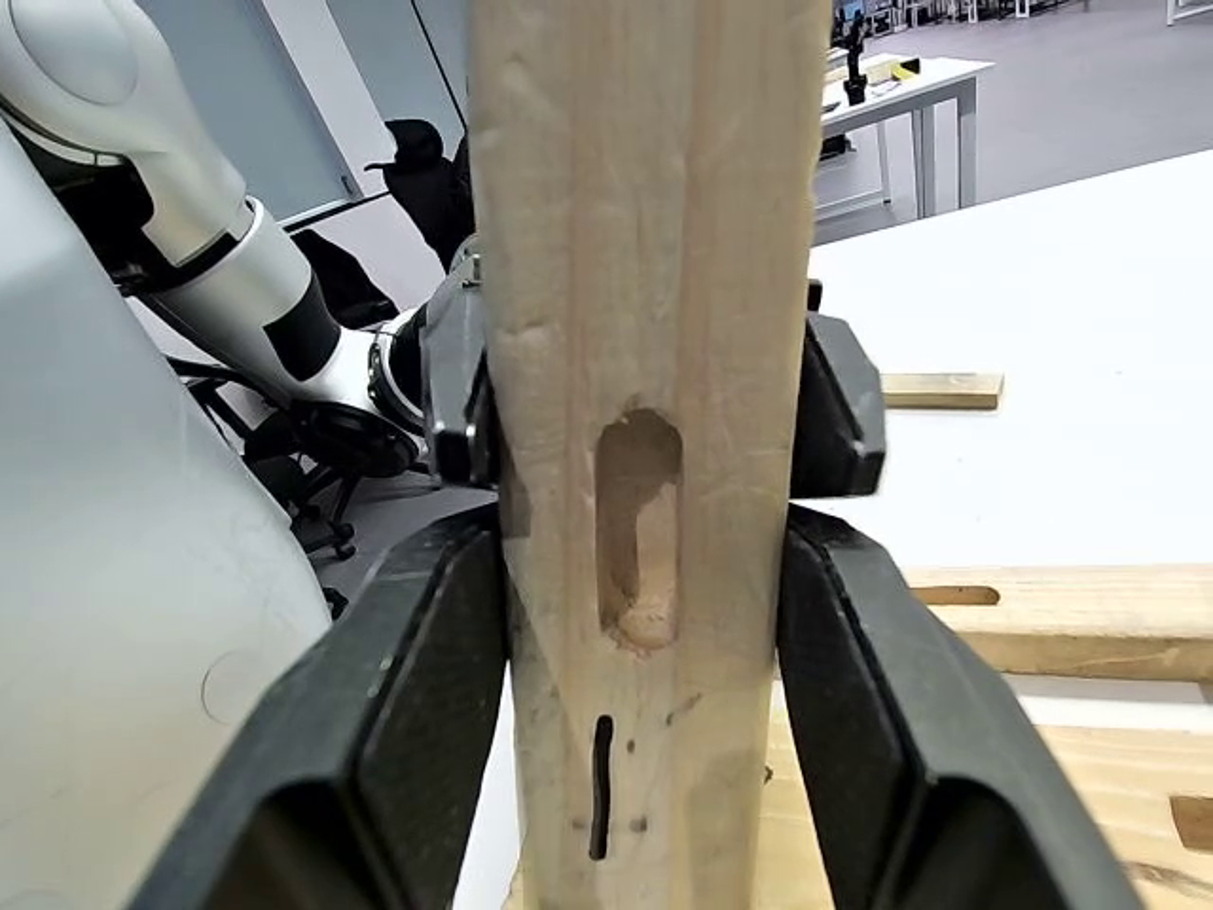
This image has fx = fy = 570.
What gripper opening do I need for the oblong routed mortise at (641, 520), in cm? 1.1 cm
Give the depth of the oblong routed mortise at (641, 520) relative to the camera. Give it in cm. 8.0 cm
